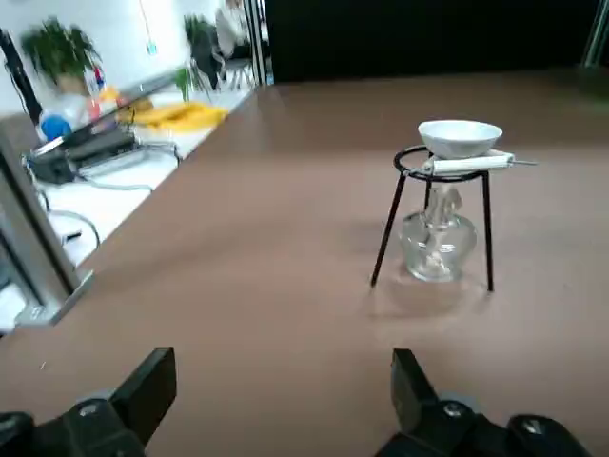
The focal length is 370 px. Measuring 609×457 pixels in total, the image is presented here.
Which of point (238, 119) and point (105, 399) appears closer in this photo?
point (105, 399)

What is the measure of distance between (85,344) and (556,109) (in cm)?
103.9

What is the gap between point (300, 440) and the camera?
0.840ft

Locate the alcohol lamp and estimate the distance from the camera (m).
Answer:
(437, 247), 0.377 m

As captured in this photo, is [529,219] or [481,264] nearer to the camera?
[481,264]

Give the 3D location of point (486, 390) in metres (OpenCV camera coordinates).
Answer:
(0.136, 0.119, 0.276)

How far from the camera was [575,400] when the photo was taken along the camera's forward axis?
265 mm

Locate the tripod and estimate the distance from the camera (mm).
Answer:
(487, 228), 357 mm

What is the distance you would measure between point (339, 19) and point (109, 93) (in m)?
0.79

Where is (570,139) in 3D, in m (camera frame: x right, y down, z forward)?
(0.504, -0.180, 0.698)

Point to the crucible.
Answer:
(459, 137)

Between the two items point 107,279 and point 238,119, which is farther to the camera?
point 238,119

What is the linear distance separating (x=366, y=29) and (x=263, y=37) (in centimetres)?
36.8

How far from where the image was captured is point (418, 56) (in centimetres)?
130.9

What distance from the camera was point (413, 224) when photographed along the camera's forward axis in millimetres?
395

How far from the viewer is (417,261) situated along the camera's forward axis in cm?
39.4

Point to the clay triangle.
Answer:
(469, 166)

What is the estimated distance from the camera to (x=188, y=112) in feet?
3.44

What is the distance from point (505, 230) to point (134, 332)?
437 mm

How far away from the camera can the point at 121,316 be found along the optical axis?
1.236ft

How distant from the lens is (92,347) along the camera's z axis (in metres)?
0.34
